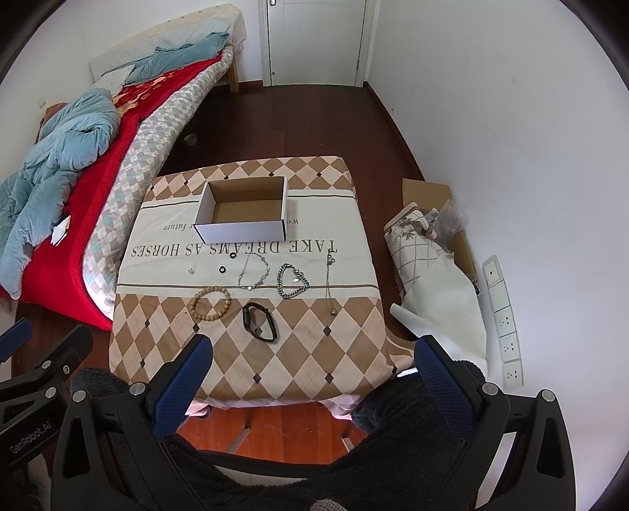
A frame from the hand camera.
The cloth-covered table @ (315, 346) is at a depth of 40.2 cm.
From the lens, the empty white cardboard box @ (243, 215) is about 51.8 cm away.
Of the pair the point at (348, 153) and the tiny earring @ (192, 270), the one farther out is the point at (348, 153).
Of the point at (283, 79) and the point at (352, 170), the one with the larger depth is the point at (283, 79).
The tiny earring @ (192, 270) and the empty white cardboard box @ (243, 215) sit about 16.6 cm from each other.
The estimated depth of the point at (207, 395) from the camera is 35.4 cm.
